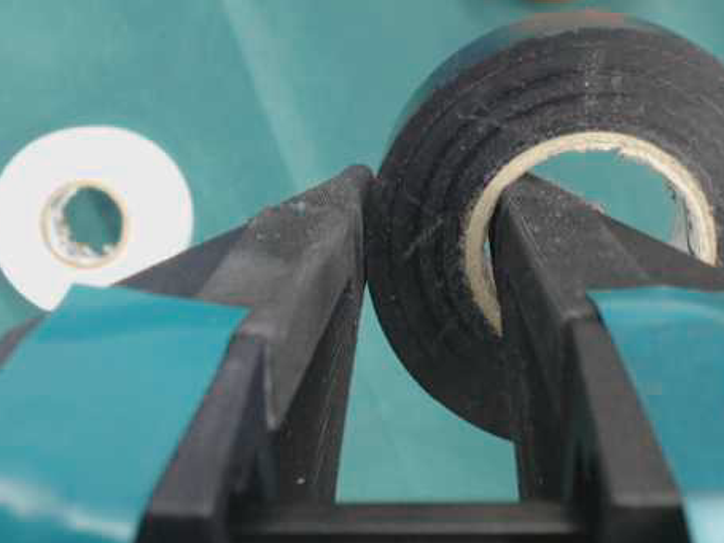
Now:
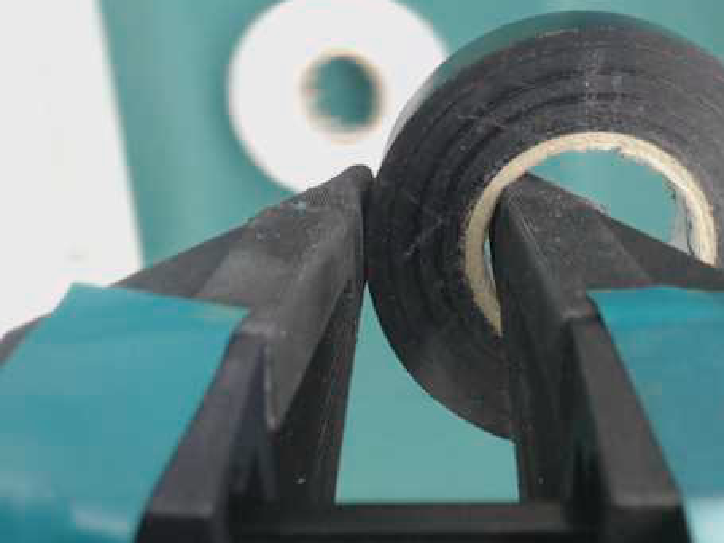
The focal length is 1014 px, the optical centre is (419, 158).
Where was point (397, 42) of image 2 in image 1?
[116, 162]
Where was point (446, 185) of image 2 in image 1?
moved
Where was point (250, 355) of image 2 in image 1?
on the gripper
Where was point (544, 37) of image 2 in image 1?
moved
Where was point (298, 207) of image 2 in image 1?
on the gripper
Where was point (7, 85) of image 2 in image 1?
out of view
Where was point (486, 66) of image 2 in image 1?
moved
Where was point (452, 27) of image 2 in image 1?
[174, 135]
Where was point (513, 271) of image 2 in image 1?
on the gripper
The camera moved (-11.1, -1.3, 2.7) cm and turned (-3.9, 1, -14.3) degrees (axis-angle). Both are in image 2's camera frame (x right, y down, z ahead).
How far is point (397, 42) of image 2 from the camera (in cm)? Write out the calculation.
Same point in image 1: (116, 162)
Lens distortion: small
Corrected for the turn = (116, 162) rotated by (3.9, -1, 14.3) degrees = (112, 15)
Disparity in x = 112 - 397 = -285 px
Pixels from centre = 112 - 419 = -307 px
Depth = (focal length × move right - pixels from centre × move ahead) / disparity = (1014 × (-11.1) - (-307) × 2.7) / (-285) = (-11255.4 - (-828.9)) / (-285) = -10426.5 / (-285) = 36.6 cm
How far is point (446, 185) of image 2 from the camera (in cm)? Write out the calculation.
Same point in image 1: it moved, so can't triangulate
Depth by eye ≈ 14.1 cm
